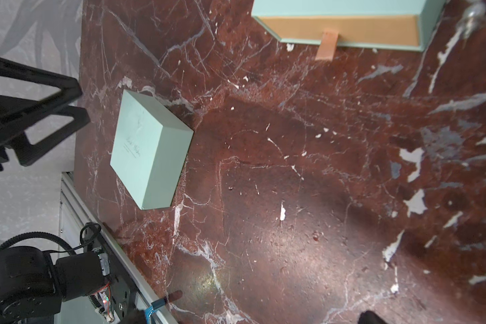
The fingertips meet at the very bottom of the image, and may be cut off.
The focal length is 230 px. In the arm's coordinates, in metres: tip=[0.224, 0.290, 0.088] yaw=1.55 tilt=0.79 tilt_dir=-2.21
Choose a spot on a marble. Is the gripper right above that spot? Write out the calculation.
Marble: pixel (378, 184)
Where the gripper would land: (324, 266)
Offset right in the picture ≈ 0.032 m
Offset up in the picture ≈ 0.053 m
Picture right, in the arm's axes = (cos(yaw), sin(yaw)) = (cos(1.55), sin(1.55)) = (0.021, 1.000)
Picture up, in the arm's axes = (-sin(yaw), cos(yaw)) = (-1.000, 0.021)
Move = offset right · picture right + offset up · picture up = 0.032 · (0.021, 1.000) + 0.053 · (-1.000, 0.021) = (-0.052, 0.033) m
New position = tip + move = (0.224, 0.290) + (-0.052, 0.033) = (0.172, 0.323) m
Distance to move = √((-0.052)² + 0.033²) = 0.062 m
Lined up (within 0.02 m)? 0.062 ≥ 0.02, so no
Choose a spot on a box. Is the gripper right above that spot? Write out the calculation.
Box: pixel (153, 138)
Where the gripper would land: (324, 266)
Offset right in the picture ≈ -0.155 m
Offset up in the picture ≈ 0.093 m
Picture right, in the arm's axes = (cos(yaw), sin(yaw)) = (cos(1.55), sin(1.55)) = (0.021, 1.000)
Picture up, in the arm's axes = (-sin(yaw), cos(yaw)) = (-1.000, 0.021)
Move = offset right · picture right + offset up · picture up = -0.155 · (0.021, 1.000) + 0.093 · (-1.000, 0.021) = (-0.096, -0.153) m
New position = tip + move = (0.224, 0.290) + (-0.096, -0.153) = (0.128, 0.137) m
Distance to move = √((-0.096)² + (-0.153)²) = 0.181 m
Lined up (within 0.02 m)? 0.181 ≥ 0.02, so no
